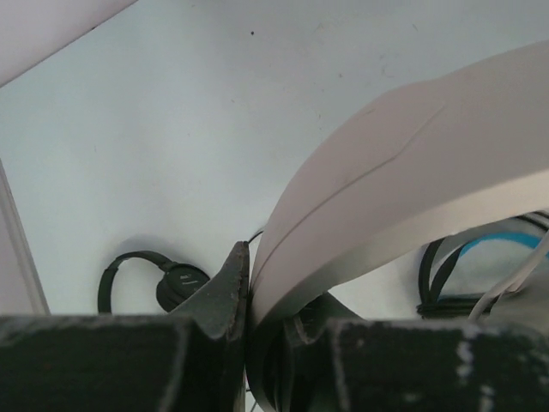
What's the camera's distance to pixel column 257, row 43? From the viewpoint of this photo, pixel column 257, row 43 is 494 millimeters away.
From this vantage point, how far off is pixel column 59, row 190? In camera coordinates, pixel column 59, row 190 has a depth of 552 millimeters.
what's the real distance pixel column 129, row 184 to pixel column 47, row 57 Between pixel column 129, row 184 and pixel column 47, row 57, the distance is 258 millimeters.
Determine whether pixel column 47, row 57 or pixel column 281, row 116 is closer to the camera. In this photo, of pixel column 47, row 57 and pixel column 281, row 116, the one closer to the camera is pixel column 281, row 116.
